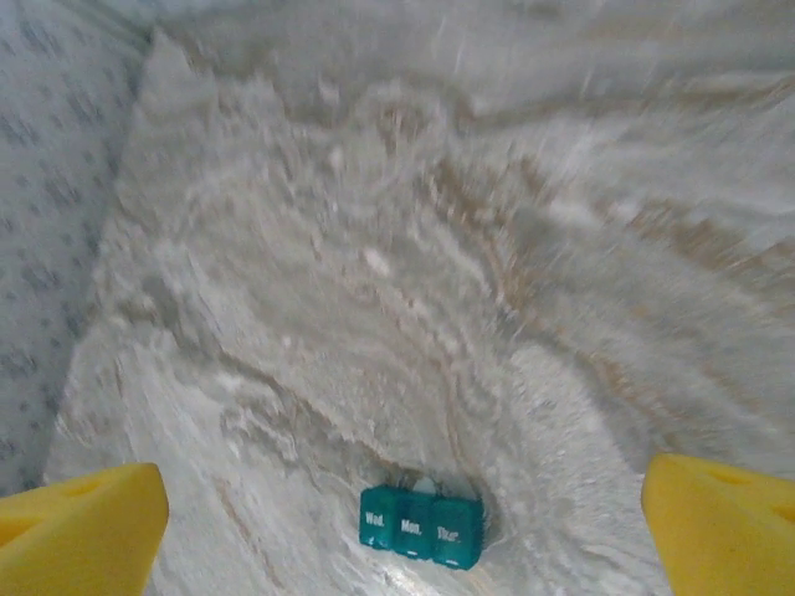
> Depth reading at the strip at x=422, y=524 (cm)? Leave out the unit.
32.0
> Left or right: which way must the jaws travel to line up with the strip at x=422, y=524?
right
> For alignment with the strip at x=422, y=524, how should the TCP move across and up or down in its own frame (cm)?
1.5 right, 20.0 down
